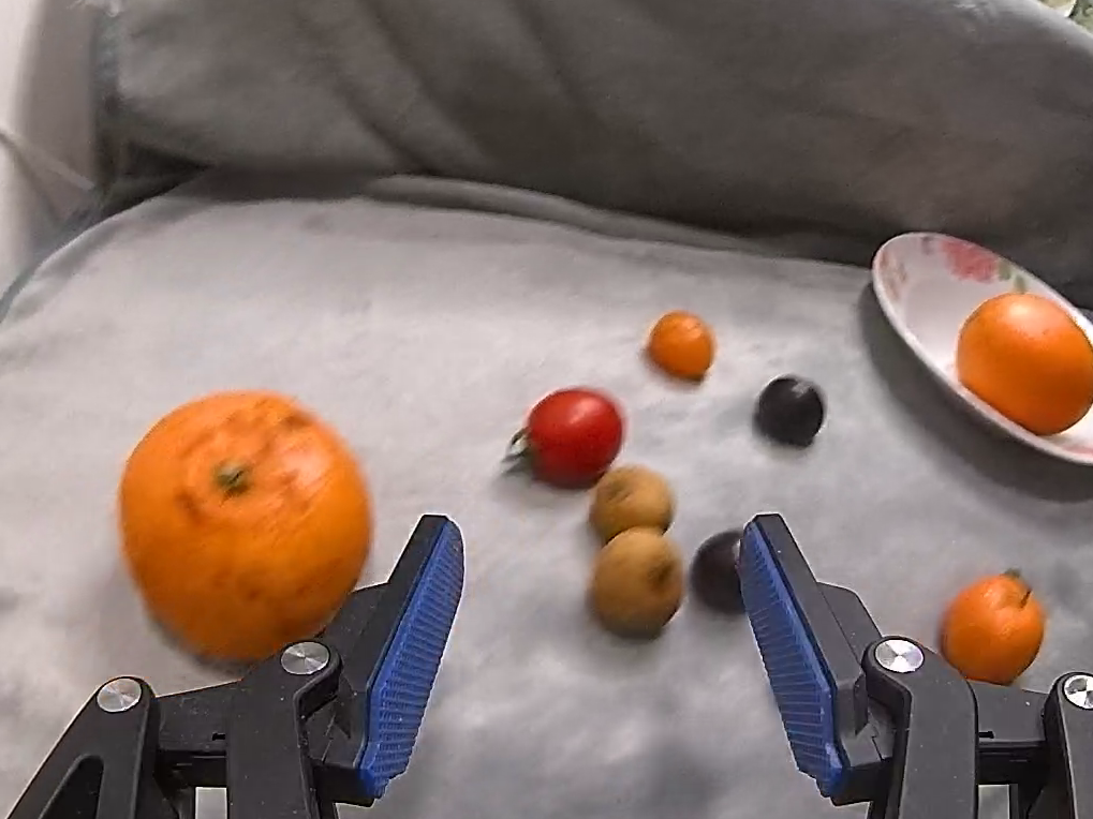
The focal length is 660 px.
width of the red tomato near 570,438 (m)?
Probably around 0.032m.
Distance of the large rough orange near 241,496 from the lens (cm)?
I'd estimate 13.6cm.
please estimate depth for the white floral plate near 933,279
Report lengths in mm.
It's 353mm away.
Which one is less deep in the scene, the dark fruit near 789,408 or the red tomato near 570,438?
The closer one is the red tomato.
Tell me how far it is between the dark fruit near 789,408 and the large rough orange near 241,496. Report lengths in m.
roughly 0.192m
